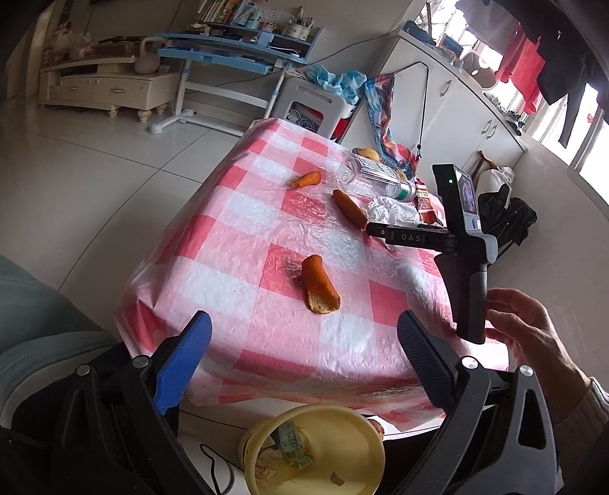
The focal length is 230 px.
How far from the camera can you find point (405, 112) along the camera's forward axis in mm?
1054

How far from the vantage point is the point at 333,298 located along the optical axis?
0.19 m

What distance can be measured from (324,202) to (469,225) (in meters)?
0.19

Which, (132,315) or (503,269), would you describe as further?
(503,269)

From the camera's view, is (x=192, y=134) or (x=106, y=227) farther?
(x=192, y=134)

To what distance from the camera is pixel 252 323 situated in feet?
0.53

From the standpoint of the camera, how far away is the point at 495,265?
107.9cm

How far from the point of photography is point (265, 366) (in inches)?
6.12

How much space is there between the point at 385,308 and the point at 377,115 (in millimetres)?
1169

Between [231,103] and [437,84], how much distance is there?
4.123ft

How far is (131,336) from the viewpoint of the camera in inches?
5.67

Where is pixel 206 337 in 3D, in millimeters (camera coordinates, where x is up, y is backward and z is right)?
(-46, -106, -49)

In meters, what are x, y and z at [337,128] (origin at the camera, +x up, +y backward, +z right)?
(0.663, -1.177, 0.189)

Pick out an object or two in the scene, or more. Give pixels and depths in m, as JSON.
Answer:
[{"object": "white stool", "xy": [312, 110], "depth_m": 1.097}, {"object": "orange peel", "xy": [319, 289], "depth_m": 0.193}, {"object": "yellow trash bowl", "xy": [353, 430], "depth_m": 0.303}, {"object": "checked tablecloth", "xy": [243, 243], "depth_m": 0.209}]

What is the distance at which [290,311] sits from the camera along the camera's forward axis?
0.18 metres

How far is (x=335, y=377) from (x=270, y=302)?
8.2 cm

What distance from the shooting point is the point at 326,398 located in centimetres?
23.9

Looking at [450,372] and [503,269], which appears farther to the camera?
[503,269]
